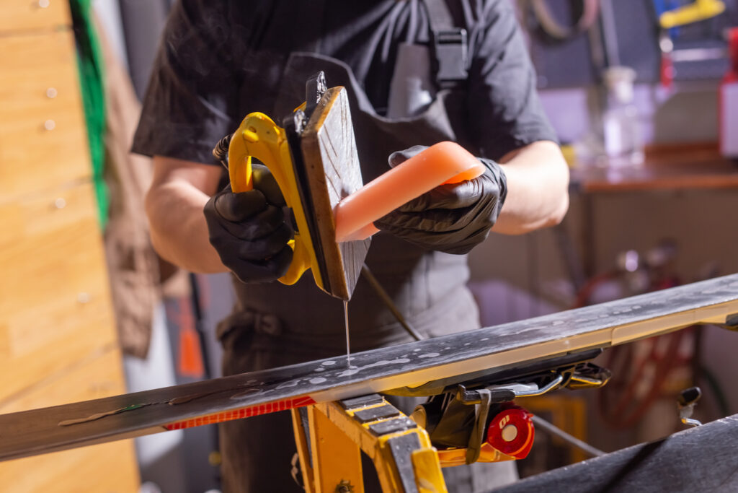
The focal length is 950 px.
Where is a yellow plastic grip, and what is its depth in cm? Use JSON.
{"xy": [282, 170], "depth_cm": 79.7}
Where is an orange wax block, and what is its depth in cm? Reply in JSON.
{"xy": [402, 188], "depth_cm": 76.9}
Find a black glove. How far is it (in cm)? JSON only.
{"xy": [448, 211], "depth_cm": 84.0}
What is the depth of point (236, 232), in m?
0.87
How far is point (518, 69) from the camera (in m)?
1.19
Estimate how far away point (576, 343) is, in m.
0.89
